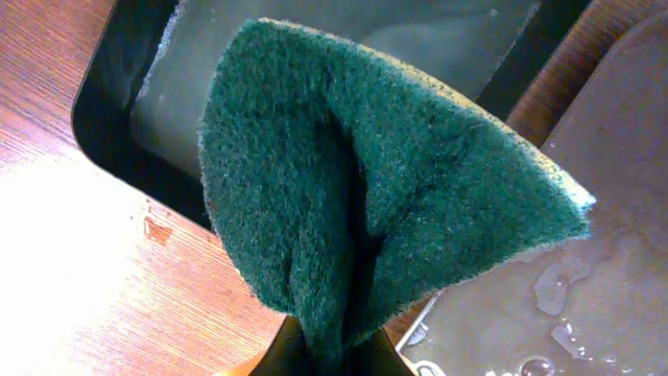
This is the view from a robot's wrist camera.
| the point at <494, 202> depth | 5.9 cm. |
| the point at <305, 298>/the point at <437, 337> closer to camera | The point at <305, 298>. |
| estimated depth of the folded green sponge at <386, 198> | 6.7 cm. |
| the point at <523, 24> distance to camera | 18.9 cm. |
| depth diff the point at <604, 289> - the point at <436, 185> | 15.8 cm. |
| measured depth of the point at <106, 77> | 18.1 cm. |
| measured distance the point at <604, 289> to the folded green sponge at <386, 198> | 23.7 cm. |
